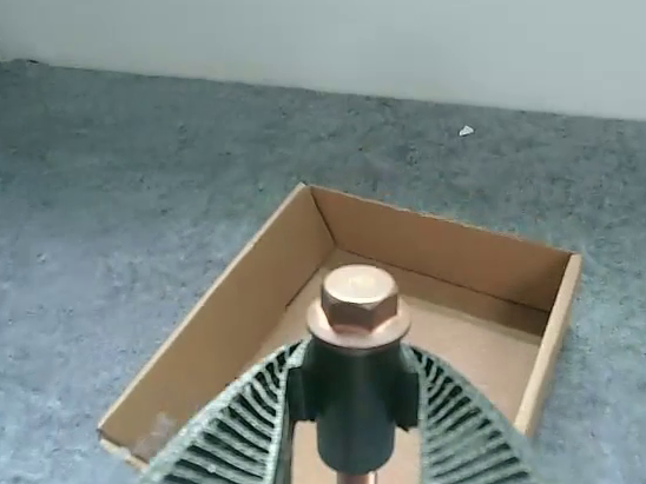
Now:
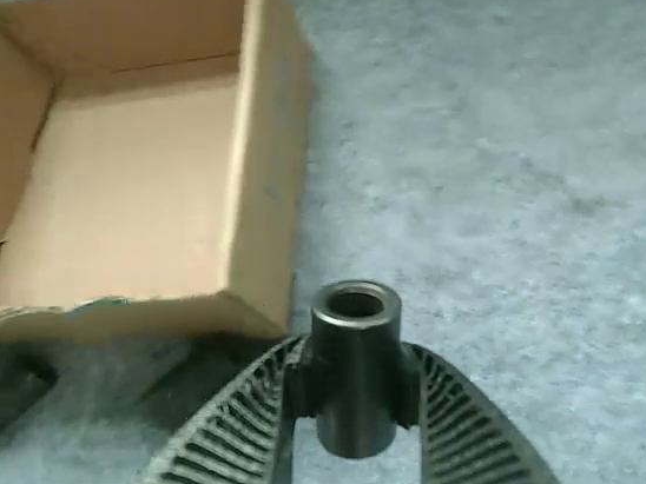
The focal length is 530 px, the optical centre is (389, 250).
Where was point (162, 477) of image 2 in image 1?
on the gripper
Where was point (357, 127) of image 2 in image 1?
[593, 405]
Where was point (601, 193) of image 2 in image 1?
out of view
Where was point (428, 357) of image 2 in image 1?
on the gripper
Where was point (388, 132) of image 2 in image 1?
[626, 424]
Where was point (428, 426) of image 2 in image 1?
on the gripper
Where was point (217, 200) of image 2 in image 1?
hidden
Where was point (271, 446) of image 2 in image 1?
on the gripper
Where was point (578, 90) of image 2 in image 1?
out of view
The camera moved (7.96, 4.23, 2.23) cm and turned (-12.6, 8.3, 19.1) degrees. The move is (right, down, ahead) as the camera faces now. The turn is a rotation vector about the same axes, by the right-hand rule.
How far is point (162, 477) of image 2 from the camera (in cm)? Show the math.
Same point in image 1: it moves with the camera, so can't triangulate
Depth ~ 8.0 cm
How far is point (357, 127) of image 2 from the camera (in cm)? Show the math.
Same point in image 1: (593, 405)
Lens distortion: small
Corrected for the turn = (593, 405) rotated by (12.6, -8.3, -19.1) degrees = (524, 225)
Disparity in x = 524 - 357 = 167 px
Pixels from centre = 524 - 389 = 135 px
Depth = (focal length * move right - pixels from centre * move ahead) / disparity = (530 * 7.96 - 135 * 2.23) / 167 = (4218.8 - 301.05) / 167 = 3917.75 / 167 = 23.5 cm
